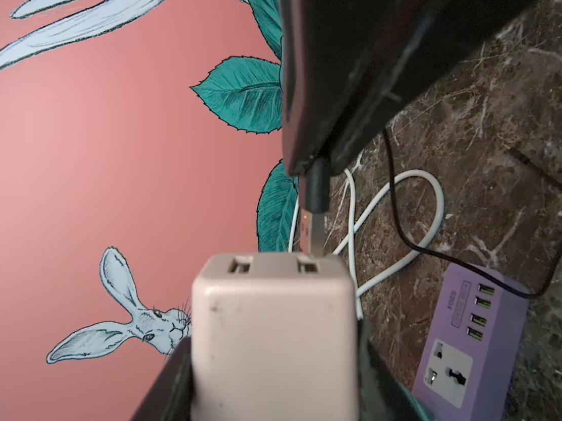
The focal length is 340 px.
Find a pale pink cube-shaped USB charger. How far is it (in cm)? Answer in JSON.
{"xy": [271, 314], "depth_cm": 7.7}
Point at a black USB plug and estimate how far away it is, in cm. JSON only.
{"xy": [318, 193], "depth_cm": 9.4}
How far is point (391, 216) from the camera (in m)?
0.419
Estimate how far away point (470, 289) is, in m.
0.264
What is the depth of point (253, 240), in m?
0.641
